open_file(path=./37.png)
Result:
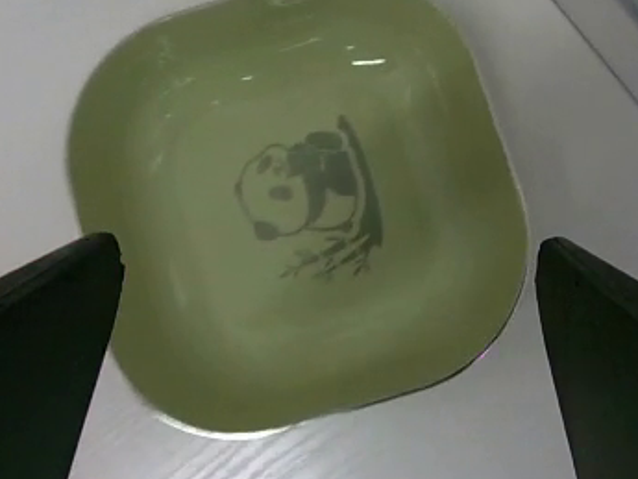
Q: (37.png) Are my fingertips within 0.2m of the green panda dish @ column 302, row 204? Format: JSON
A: {"answer": true}
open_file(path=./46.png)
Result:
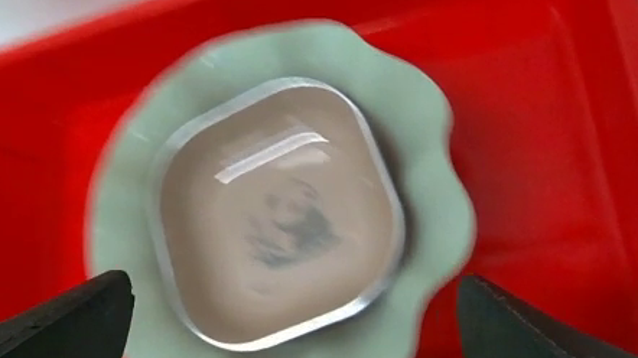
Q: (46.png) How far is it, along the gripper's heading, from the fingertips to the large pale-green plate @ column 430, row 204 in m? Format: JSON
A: {"answer_m": 0.111}
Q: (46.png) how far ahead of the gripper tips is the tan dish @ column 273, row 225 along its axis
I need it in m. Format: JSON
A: {"answer_m": 0.142}
